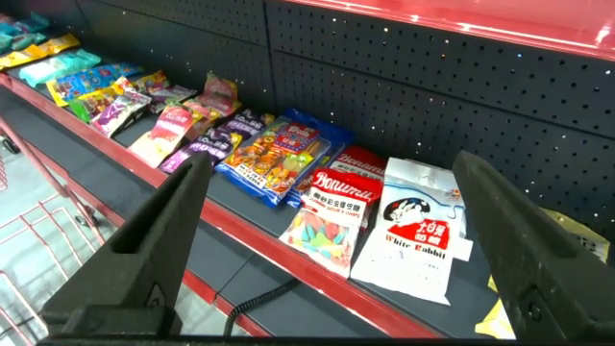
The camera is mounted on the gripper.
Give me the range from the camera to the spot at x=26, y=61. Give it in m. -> 1.082
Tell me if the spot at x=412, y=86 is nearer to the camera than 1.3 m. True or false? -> True.
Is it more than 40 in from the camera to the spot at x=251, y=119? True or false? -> False.
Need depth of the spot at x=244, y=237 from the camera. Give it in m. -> 0.564
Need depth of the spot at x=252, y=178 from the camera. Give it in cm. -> 58.9
